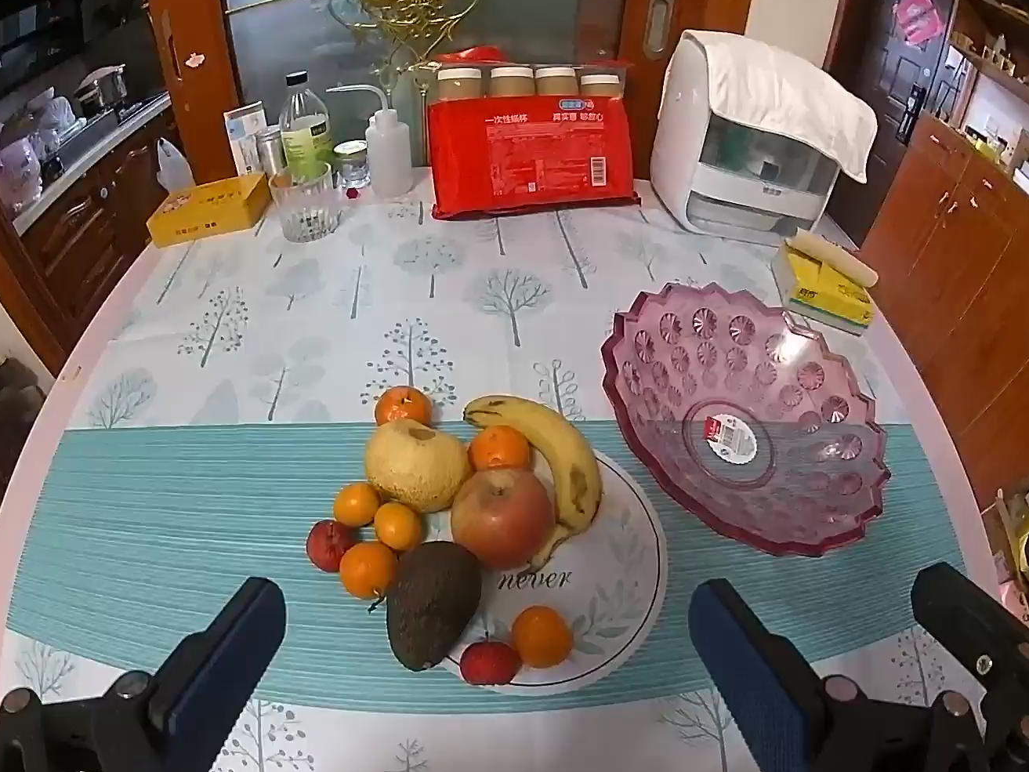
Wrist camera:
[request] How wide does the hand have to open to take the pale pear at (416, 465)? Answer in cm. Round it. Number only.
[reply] 7
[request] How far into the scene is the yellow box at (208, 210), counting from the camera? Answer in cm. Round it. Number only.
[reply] 55
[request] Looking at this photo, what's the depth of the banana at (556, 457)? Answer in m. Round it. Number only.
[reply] 0.35
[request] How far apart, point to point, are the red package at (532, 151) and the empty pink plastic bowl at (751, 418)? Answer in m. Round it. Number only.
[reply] 0.41
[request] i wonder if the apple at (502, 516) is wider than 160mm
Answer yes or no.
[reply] no
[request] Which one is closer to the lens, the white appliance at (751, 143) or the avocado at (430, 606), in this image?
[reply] avocado
